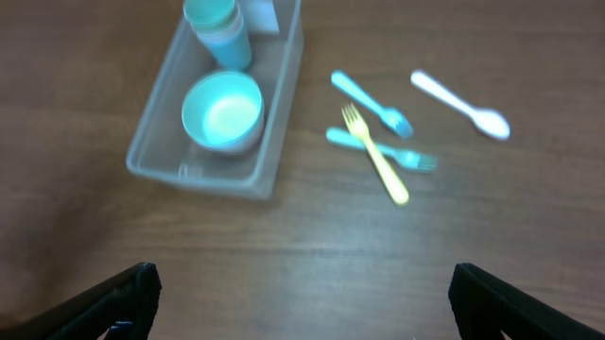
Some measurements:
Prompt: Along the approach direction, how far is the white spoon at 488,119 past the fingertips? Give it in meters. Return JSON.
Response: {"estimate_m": 0.339}

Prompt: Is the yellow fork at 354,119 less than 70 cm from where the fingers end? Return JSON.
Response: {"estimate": true}

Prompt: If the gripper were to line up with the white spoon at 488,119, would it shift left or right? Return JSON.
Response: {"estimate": "right"}

